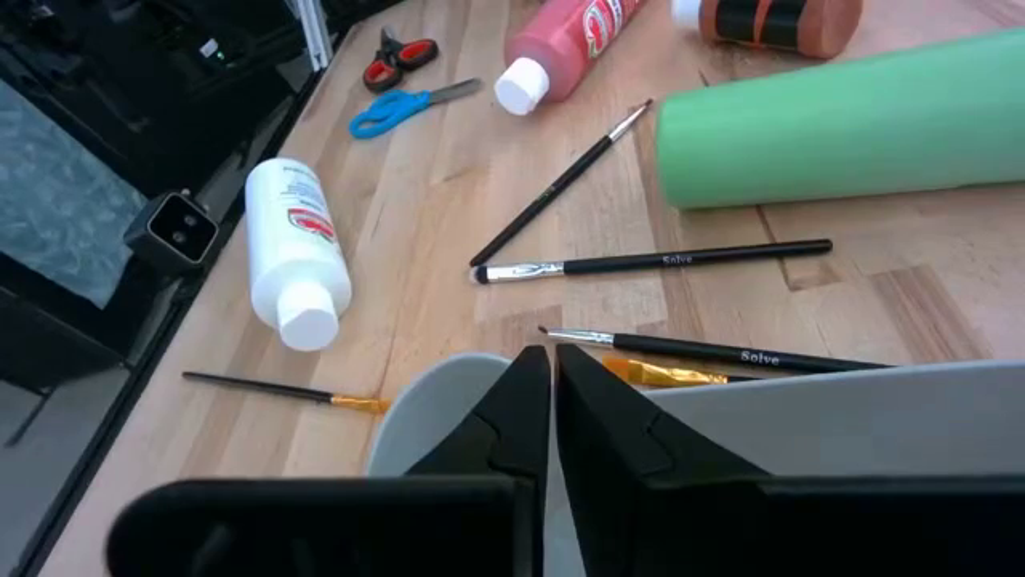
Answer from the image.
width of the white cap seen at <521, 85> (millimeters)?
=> Close to 33 mm.
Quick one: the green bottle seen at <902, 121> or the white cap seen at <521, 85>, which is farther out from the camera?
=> The white cap is further away.
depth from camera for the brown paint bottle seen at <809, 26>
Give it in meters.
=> 0.254 m, roughly.
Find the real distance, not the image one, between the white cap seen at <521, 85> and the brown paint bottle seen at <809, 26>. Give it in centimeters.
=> Around 15.4 cm.
